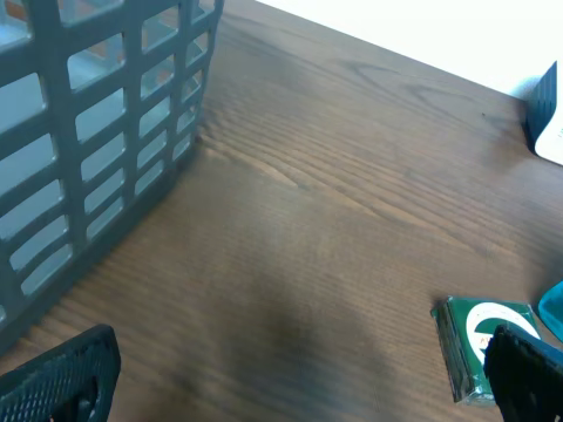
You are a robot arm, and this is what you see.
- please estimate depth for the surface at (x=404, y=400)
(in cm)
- 22.3 cm
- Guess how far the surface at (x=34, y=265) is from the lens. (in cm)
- 16.6 cm
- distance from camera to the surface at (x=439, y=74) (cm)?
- 53.8 cm
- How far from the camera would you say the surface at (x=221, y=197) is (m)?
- 0.297 m
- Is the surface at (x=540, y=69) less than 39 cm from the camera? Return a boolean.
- false
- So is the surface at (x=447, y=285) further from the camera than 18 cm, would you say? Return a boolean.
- true
